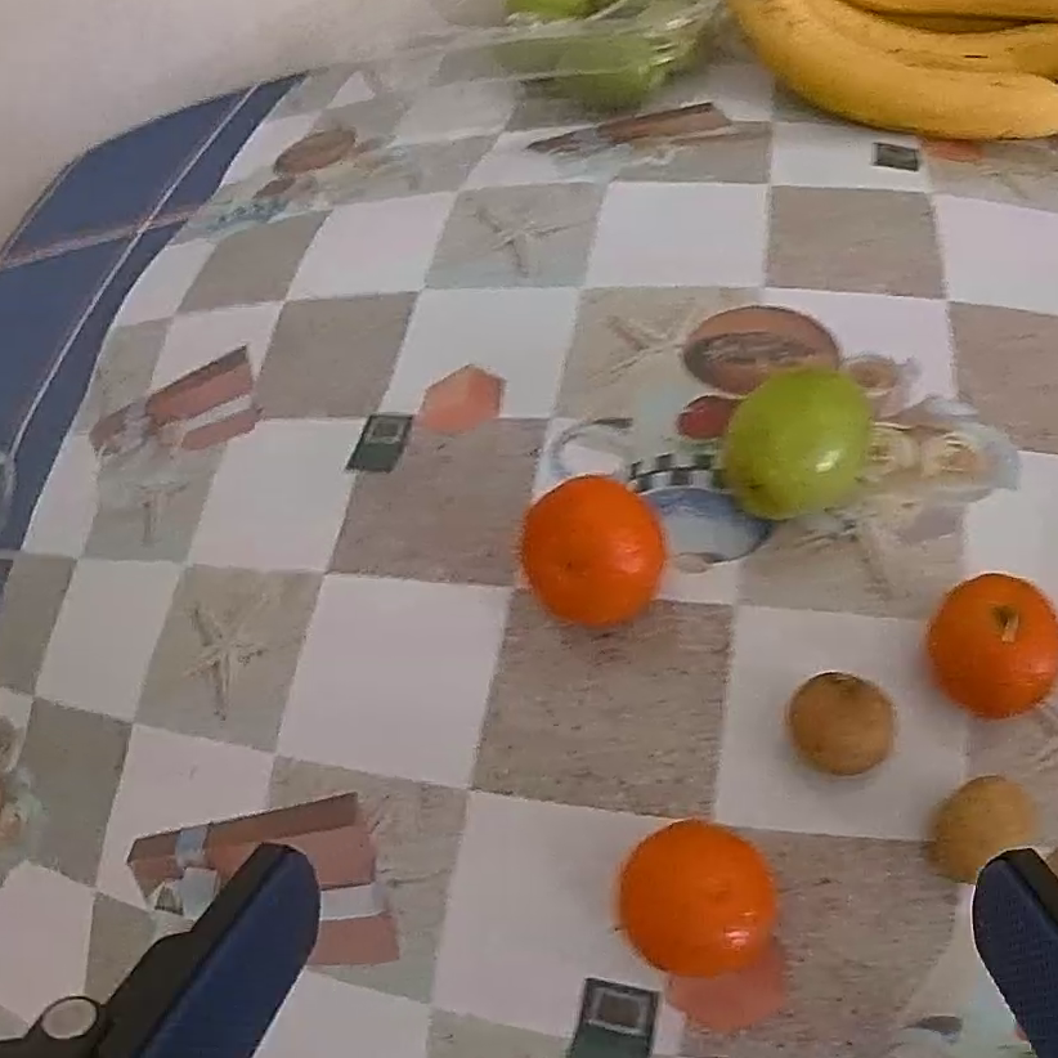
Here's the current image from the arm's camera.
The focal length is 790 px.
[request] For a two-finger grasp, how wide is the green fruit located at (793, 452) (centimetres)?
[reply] 4.0
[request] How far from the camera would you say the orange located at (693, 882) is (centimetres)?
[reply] 16.7
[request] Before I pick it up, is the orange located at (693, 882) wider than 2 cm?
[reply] Yes
